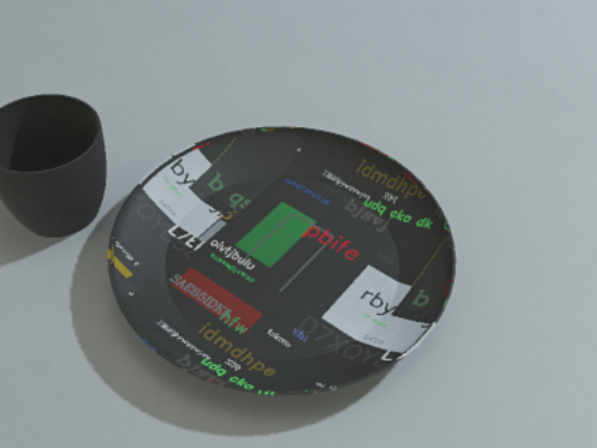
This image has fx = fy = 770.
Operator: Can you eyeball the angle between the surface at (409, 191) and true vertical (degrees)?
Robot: roughly 55 degrees
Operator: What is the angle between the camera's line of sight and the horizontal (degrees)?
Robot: roughly 48 degrees
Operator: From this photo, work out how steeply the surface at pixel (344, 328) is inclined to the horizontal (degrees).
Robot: roughly 0 degrees
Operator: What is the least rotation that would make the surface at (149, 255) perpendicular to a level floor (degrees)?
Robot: roughly 65 degrees
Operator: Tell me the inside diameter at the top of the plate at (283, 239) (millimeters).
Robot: roughly 194mm
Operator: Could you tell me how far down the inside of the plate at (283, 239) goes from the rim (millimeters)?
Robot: roughly 17mm
